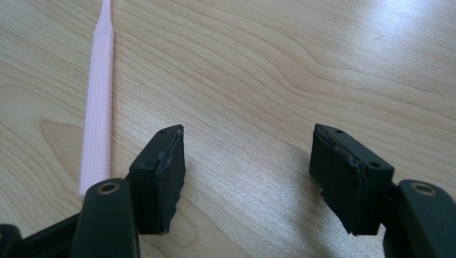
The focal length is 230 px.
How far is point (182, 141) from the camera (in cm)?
9.0
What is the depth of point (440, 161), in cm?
11.2
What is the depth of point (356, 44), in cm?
15.3
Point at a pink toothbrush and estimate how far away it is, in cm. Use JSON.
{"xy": [96, 162], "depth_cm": 10.9}
